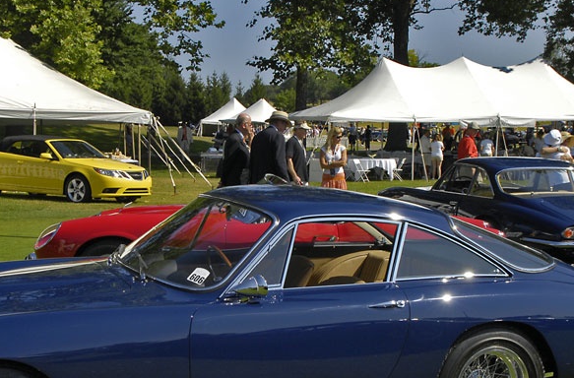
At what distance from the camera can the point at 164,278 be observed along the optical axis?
4.43 meters

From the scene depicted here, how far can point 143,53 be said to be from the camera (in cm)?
3894

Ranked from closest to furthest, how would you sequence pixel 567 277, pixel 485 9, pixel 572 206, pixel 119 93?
pixel 567 277, pixel 572 206, pixel 485 9, pixel 119 93

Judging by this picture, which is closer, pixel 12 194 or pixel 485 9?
pixel 12 194

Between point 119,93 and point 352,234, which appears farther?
point 119,93

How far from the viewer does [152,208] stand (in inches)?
337

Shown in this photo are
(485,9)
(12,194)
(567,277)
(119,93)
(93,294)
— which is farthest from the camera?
(119,93)

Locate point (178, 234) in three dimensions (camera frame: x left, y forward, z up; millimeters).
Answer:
(652, 4965, -275)

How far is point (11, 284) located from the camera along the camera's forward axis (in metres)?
4.48

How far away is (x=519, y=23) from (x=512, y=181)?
30.3 m

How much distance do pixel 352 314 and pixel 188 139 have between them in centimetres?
3838

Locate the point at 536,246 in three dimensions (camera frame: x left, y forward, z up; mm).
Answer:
(-2914, 9859, -679)

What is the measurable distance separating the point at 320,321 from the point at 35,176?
16.0 metres

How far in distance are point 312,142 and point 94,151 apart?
105 ft

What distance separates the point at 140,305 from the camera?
13.3 feet

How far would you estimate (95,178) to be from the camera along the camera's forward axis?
18.4m

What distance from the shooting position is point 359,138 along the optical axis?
203 ft

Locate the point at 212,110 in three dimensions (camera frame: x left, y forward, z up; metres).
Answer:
(6.29, 69.80, 6.55)

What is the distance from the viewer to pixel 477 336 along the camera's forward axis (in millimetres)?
4622

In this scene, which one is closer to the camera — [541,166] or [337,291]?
[337,291]

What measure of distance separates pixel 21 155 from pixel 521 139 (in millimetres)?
31893

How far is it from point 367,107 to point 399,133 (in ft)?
38.4

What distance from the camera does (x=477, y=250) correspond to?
487cm
